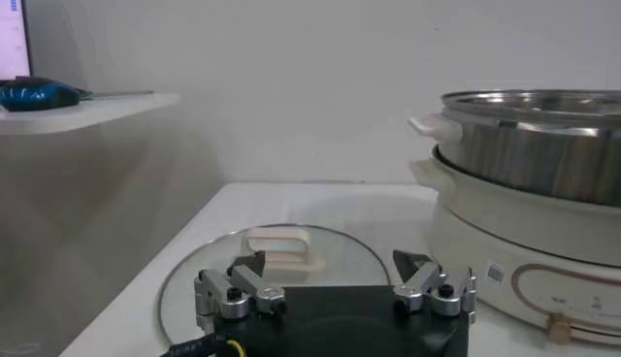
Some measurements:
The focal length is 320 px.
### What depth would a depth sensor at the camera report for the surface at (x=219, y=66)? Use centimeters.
67.2 centimeters

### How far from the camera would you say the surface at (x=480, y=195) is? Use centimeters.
32.8 centimeters

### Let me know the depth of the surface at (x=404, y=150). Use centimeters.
70.7 centimeters

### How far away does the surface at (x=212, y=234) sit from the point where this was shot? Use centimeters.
52.8 centimeters

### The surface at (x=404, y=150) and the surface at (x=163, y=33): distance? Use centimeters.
56.7 centimeters

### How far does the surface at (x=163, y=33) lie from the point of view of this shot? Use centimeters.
65.6 centimeters

